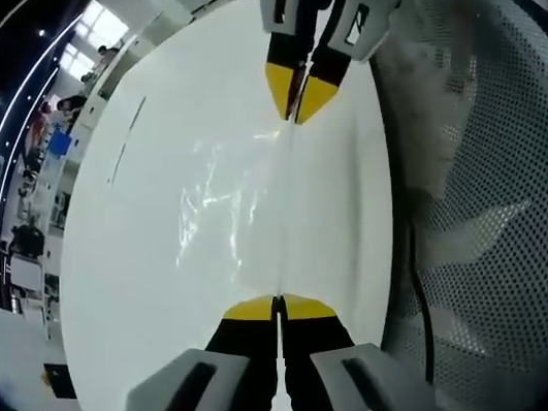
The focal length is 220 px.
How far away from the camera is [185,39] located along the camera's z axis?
55.1cm

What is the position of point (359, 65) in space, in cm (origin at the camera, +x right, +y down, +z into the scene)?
(11.4, -18.3, 22.8)

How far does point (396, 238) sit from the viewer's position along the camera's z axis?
0.548 feet

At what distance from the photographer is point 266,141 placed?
255 millimetres

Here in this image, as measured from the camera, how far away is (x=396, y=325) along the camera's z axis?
14.4cm

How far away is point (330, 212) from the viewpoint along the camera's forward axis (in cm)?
20.0

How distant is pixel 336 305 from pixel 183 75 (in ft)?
1.806

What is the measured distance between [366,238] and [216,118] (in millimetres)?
272

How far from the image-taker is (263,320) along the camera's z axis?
81 mm

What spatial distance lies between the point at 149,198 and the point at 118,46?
5289 mm

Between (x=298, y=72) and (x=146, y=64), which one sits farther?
(x=146, y=64)

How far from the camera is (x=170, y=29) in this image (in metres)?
2.751

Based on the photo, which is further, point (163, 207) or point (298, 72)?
point (163, 207)

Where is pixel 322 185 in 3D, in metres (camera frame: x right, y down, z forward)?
(0.048, -0.020, 0.210)

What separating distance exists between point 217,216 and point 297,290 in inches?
5.07

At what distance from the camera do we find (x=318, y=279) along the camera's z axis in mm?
187

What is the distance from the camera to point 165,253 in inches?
10.99

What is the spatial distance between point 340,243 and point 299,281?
0.168 ft

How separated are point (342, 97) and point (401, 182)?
0.124m

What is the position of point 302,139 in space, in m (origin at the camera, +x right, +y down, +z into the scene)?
(0.032, -0.073, 0.234)

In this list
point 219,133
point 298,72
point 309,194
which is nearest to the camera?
point 298,72

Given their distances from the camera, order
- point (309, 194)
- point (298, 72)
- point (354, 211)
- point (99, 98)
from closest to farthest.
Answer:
point (298, 72) → point (354, 211) → point (309, 194) → point (99, 98)

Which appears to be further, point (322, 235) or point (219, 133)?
point (219, 133)
